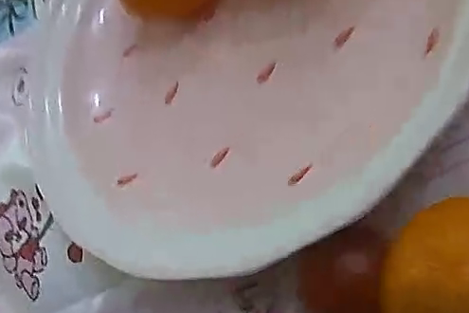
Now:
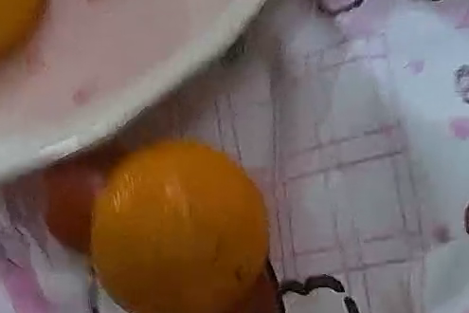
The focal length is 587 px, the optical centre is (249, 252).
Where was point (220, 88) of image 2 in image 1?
[443, 143]
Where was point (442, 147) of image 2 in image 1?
out of view
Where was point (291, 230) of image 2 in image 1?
out of view
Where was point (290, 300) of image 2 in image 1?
out of view
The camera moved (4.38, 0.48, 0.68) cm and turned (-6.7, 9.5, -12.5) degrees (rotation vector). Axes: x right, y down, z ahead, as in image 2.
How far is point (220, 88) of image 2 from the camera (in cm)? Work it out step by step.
In image 1: (443, 143)
Lens distortion: too large to triangulate
Depth ≈ 15.3 cm
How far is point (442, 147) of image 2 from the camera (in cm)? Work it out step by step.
In image 1: out of view, so can't triangulate
Depth ≈ 11.9 cm
